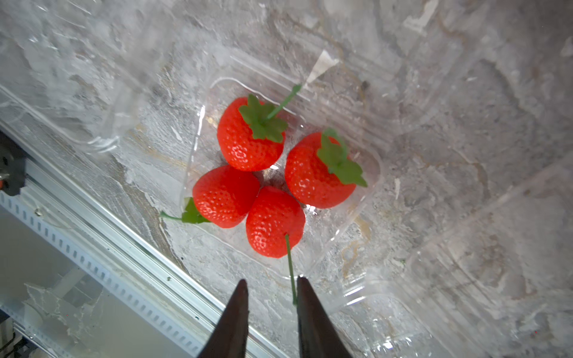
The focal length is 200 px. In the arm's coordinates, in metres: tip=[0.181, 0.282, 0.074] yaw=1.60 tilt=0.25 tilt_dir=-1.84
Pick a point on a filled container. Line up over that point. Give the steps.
Filled container: at (329, 229)
Where the gripper would land: (291, 236)
Error right in the picture ~ 0.025 m
Error up in the picture ~ -0.011 m, ignoring height (the point only appears above the landing spot because of the viewpoint)
Picture right, in the arm's axes = (cos(yaw), sin(yaw)) = (cos(1.60), sin(1.60)) = (-0.029, 1.000)
Picture up, in the arm's axes = (-sin(yaw), cos(yaw)) = (-1.000, -0.029)
Move = error right * picture right + error up * picture up = 0.025 * (-0.029, 1.000) + (-0.011) * (-1.000, -0.029) = (0.010, 0.025) m
Target = tip + move = (0.181, 0.282) + (0.010, 0.025) = (0.191, 0.307) m
Distance to move = sqrt(0.010**2 + 0.025**2) = 0.027 m
Lined up already (within 0.02 m)? 0.027 >= 0.02, so no
